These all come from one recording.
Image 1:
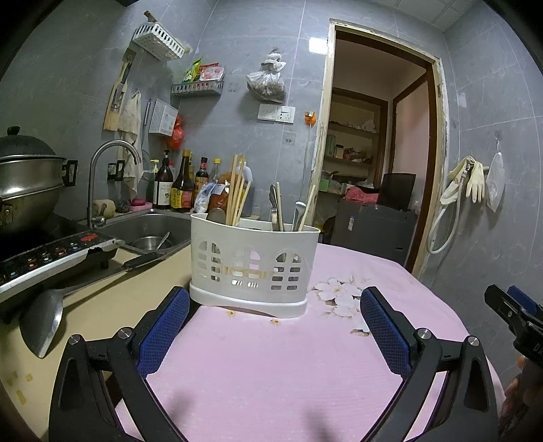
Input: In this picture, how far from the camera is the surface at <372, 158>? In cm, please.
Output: The depth is 205.7 centimeters.
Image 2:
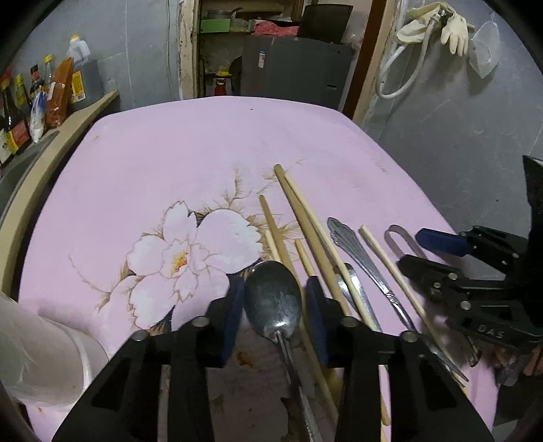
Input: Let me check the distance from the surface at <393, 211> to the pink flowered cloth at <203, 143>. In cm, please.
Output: Around 21.4 centimeters.
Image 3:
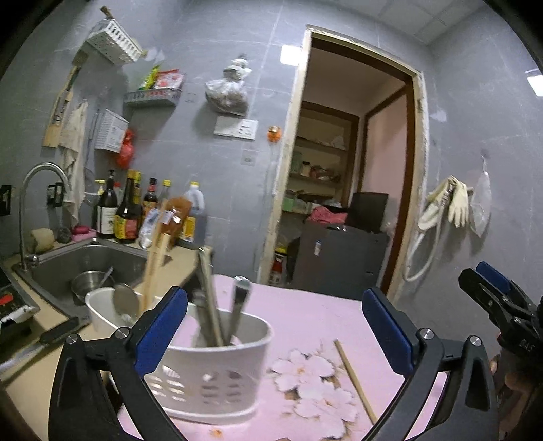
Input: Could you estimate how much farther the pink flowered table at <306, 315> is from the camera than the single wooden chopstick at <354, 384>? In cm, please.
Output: The pink flowered table at <306, 315> is 19.5 centimeters farther back.
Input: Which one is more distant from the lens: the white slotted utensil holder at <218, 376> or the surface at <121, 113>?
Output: It would be the surface at <121, 113>.
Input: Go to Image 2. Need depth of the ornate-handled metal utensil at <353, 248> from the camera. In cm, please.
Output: About 15.4 centimeters.
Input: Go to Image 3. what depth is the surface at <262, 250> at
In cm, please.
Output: 87.4 centimeters, roughly.
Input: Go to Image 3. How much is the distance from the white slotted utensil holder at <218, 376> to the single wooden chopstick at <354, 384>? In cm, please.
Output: It comes to 22.6 centimeters.
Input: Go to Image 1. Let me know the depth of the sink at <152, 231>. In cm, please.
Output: The camera is 75.4 centimeters from the sink at <152, 231>.
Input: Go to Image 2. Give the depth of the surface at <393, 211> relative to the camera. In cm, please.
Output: Its depth is about 18.4 centimeters.
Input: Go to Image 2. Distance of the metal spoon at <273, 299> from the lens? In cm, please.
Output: Around 11.0 centimeters.
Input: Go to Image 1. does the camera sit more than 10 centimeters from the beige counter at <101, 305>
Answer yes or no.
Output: yes
